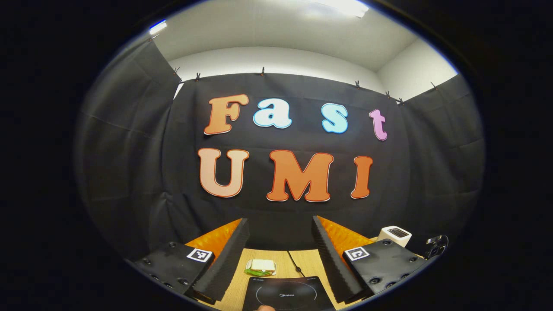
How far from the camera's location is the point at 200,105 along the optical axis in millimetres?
779

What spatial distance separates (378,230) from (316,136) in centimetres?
90.9

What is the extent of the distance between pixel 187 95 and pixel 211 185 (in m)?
0.79

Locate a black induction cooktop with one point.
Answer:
(287, 294)

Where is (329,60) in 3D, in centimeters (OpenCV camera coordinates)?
(95.4, -194.5, 171.8)

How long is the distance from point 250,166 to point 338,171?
1.575 feet

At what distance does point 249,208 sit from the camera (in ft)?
2.24

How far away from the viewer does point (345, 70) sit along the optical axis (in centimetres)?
169.8

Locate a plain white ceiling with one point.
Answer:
(276, 30)

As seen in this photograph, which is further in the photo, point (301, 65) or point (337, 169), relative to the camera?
point (301, 65)

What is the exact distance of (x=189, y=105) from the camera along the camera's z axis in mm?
781

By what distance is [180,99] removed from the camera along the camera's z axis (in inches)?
30.37

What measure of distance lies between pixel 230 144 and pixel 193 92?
2.044 feet

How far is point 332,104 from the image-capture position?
0.80 m

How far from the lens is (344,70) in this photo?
66.63 inches

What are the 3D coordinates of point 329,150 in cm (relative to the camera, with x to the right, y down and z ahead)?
(30.4, -4.8, 73.5)

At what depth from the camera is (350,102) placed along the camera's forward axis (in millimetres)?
822

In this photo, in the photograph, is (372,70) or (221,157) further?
(372,70)
